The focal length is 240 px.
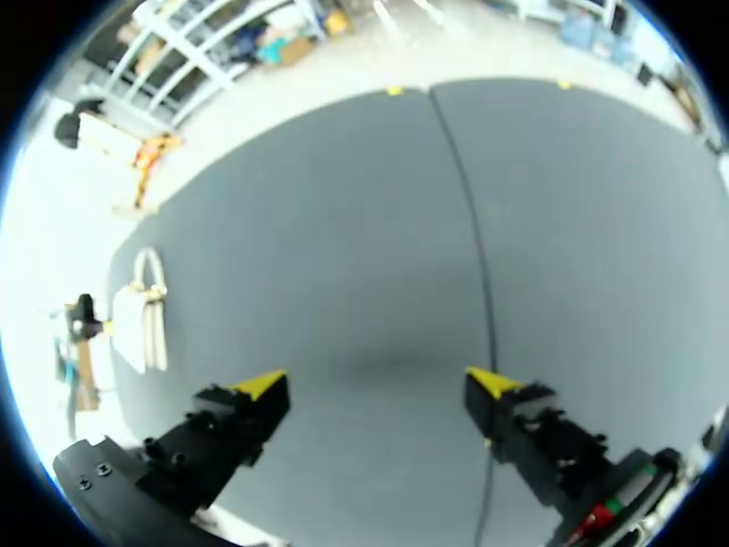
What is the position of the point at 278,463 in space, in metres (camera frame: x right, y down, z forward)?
(-0.121, 0.226, 0.226)

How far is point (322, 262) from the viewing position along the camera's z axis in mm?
237

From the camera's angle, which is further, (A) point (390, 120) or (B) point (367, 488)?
(A) point (390, 120)

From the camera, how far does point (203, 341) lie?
277mm

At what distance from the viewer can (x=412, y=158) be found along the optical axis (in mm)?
226

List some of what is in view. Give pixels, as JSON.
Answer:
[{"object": "bag", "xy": [146, 324]}]

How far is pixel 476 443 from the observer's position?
0.579 ft

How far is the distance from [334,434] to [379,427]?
51mm

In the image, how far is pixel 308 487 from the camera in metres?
0.212

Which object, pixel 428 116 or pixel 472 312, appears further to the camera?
pixel 428 116

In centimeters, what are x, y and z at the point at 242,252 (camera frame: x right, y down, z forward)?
(-16.6, -3.9, 27.0)

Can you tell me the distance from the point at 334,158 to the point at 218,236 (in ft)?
0.642

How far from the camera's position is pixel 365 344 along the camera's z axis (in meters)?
0.216

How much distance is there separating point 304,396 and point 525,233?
270mm

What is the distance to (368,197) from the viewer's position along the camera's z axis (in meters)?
0.233

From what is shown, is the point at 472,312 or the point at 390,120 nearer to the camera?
the point at 472,312

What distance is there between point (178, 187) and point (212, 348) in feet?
1.182

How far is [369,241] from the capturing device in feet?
0.745
